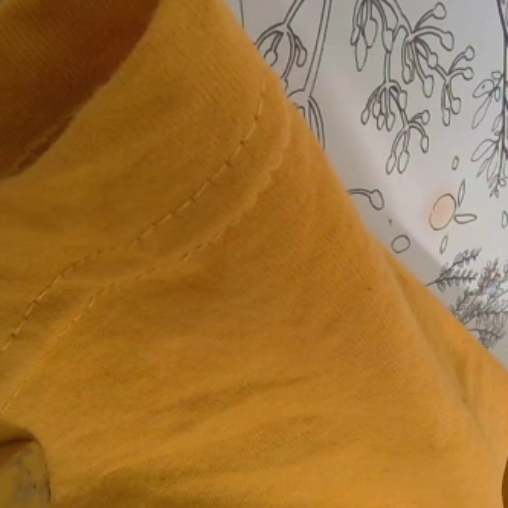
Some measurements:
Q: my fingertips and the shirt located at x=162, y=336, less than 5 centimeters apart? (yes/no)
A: yes
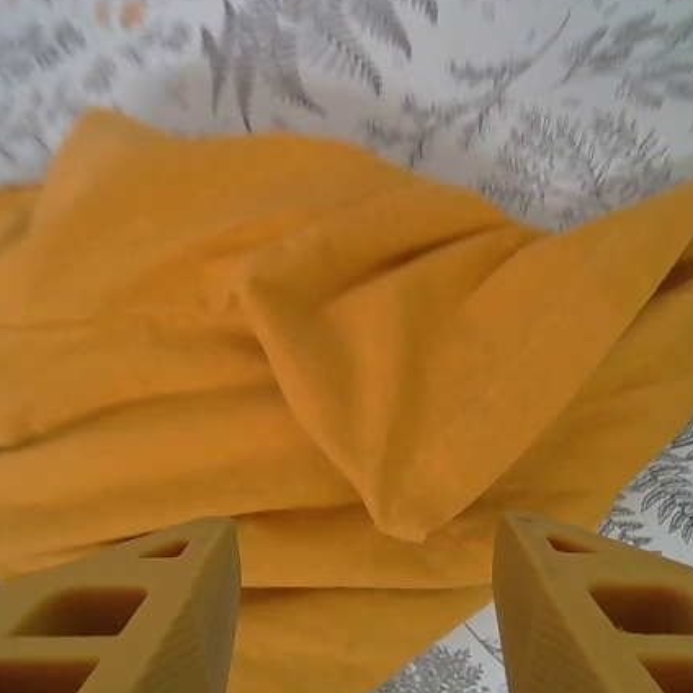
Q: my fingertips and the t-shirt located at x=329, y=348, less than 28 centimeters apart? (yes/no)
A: yes
